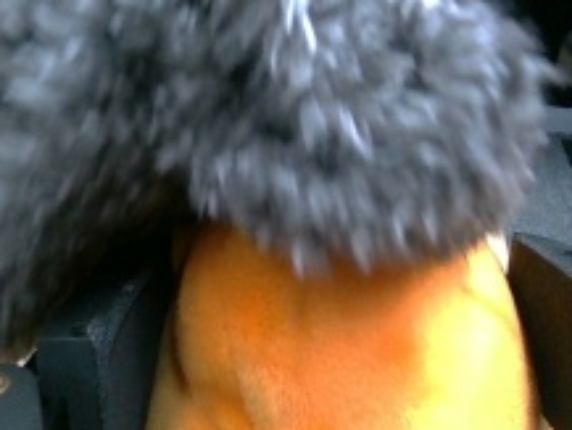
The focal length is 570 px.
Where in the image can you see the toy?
(127, 88)

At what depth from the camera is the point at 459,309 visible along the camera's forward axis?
7.4cm

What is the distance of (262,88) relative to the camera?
7.5cm

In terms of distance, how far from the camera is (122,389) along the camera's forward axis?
71 mm

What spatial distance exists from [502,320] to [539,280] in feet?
0.035

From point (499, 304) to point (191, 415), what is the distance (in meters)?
0.045

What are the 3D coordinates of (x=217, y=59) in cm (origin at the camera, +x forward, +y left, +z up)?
(7.6, 0.9, 2.0)

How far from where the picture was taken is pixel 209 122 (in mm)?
79

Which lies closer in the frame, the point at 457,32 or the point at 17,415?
the point at 17,415

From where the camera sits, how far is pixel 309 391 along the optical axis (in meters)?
0.070

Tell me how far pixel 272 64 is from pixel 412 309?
1.42 inches

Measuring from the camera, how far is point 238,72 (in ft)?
0.252

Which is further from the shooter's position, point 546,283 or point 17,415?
point 546,283

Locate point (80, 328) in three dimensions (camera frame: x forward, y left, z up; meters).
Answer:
(0.067, 0.024, -0.013)

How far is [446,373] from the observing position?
72mm

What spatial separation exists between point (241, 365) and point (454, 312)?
2.8 cm

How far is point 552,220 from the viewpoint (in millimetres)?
1262
